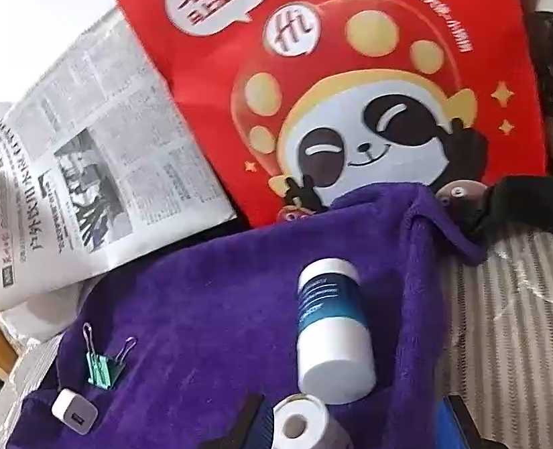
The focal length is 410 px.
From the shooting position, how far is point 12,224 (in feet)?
1.177

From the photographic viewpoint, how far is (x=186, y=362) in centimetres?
27.2

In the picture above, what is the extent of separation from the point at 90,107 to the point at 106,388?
225 mm

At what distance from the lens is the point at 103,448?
9.63 inches

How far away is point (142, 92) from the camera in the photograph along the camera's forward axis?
0.287 meters

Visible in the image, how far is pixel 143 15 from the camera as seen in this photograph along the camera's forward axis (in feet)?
0.798

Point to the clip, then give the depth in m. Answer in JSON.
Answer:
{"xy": [104, 363], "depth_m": 0.297}

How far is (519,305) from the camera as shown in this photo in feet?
0.594

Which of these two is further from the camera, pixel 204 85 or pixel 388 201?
pixel 204 85

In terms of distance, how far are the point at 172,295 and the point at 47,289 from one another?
129mm

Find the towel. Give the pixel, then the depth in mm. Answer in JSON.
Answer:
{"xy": [226, 313], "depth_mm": 295}

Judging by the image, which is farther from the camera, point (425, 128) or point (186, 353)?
point (186, 353)

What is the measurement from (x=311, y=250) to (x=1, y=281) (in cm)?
30.0

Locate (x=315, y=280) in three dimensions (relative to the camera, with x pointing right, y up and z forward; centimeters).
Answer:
(2.1, -3.0, 21.6)

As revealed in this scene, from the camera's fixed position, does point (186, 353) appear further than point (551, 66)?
Yes

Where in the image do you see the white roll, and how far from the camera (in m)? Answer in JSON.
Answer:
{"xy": [311, 436], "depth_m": 0.144}

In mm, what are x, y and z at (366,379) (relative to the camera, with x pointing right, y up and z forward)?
(40, -69, 170)

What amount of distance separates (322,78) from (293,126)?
0.038 meters

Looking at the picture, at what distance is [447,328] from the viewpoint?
18.8 cm

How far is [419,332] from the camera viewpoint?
159 mm

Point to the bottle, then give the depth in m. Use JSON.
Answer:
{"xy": [334, 336], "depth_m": 0.176}
